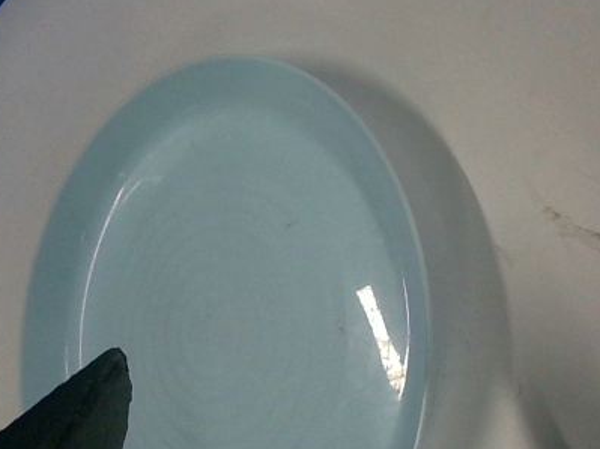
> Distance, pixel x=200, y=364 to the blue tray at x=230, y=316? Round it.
2cm
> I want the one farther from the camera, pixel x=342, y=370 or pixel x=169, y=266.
pixel x=169, y=266
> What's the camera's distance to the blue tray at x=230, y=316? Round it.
21cm
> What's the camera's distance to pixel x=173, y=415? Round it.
21cm
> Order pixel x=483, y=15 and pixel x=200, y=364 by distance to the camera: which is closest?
pixel x=483, y=15
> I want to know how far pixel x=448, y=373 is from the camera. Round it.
16cm
